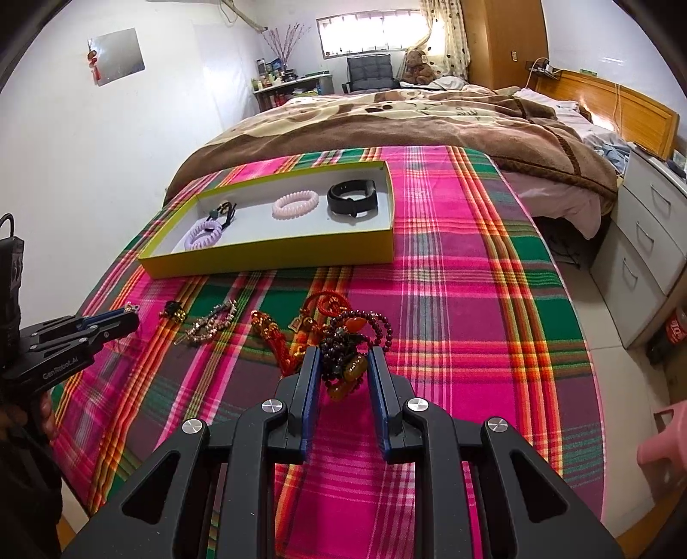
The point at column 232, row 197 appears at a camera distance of 0.334 m.
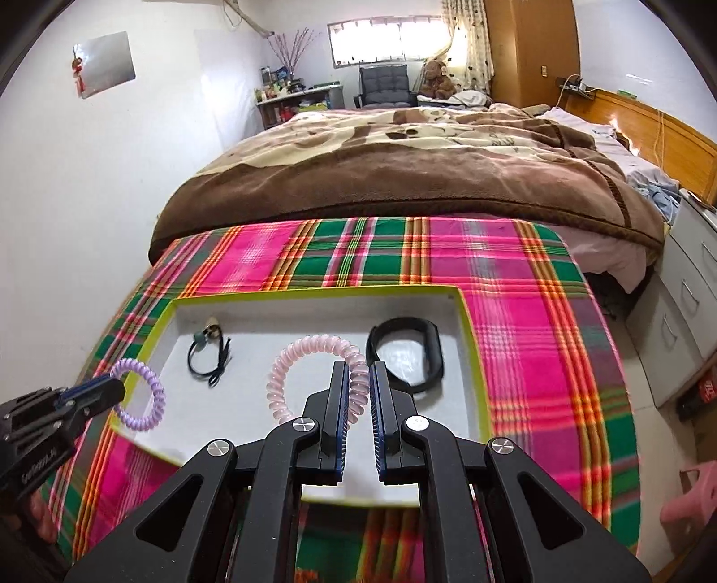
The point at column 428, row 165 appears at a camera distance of 0.637 m.
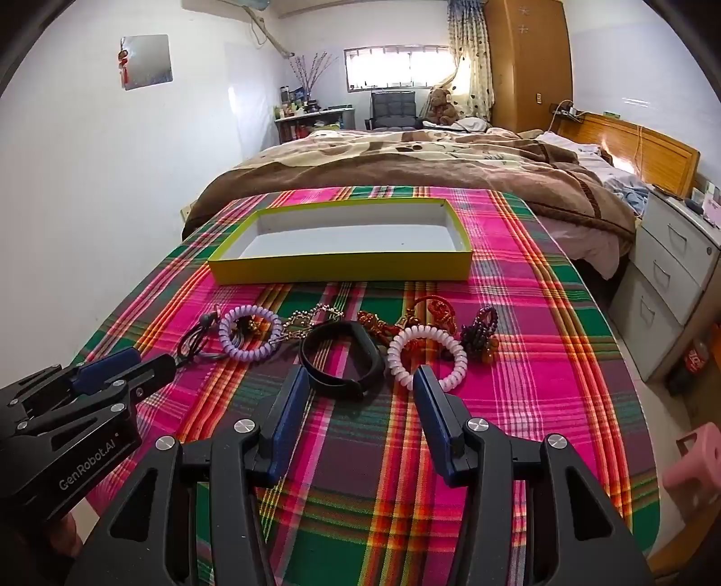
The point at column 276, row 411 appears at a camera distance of 0.083 m.
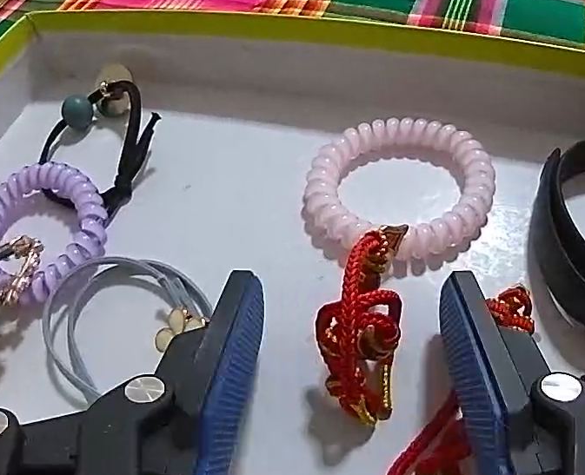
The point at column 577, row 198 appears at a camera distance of 0.145 m.
